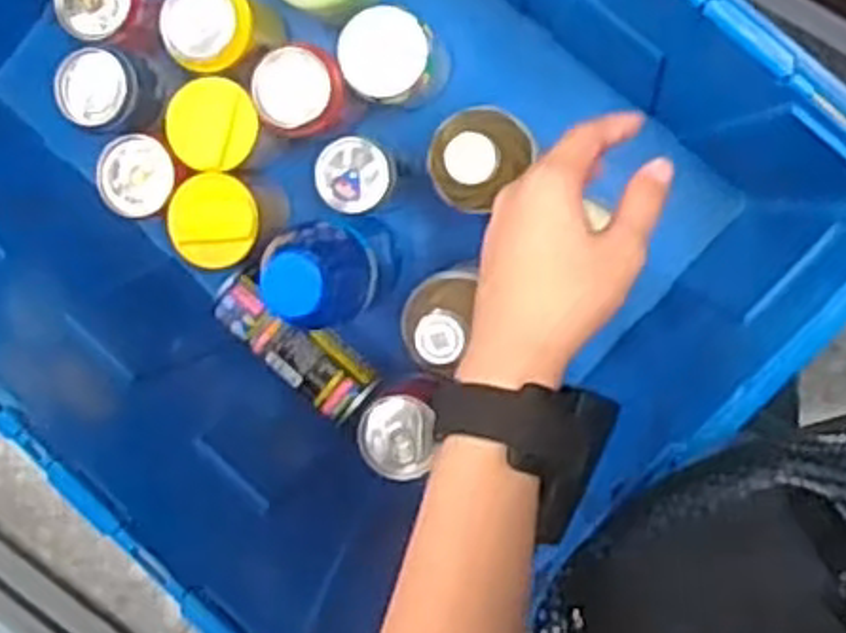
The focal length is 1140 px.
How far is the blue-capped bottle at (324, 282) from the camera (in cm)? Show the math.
Opposite edges: (256, 274), (395, 273)
Actual size ≈ 9.2 cm
Size in pixels = √((395 - 256)² + (274 - 273)²) = 139 px
Distance from the camera = focal length × actual size / size in pixels = 1140 × 9.2 / 139 = 75.5 cm
